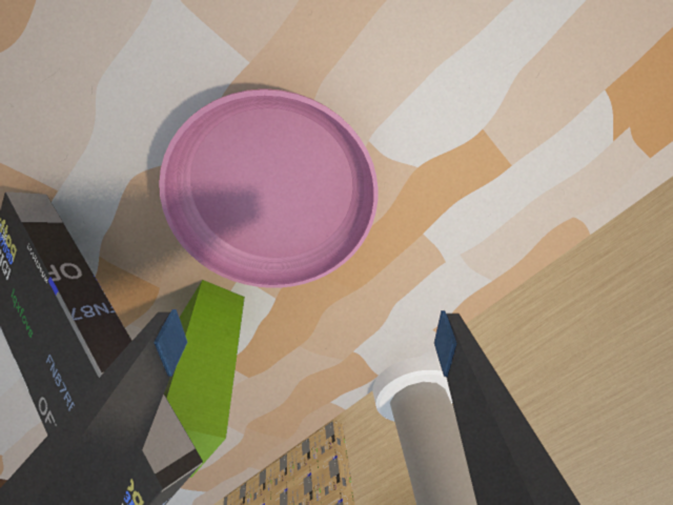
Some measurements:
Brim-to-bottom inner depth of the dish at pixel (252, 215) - 2.0 cm
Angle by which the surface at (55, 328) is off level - 47 deg
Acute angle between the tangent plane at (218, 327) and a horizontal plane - 90 deg
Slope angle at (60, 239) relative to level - 90 deg
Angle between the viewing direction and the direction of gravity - 35 deg
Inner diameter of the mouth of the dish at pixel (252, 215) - 13.0 cm
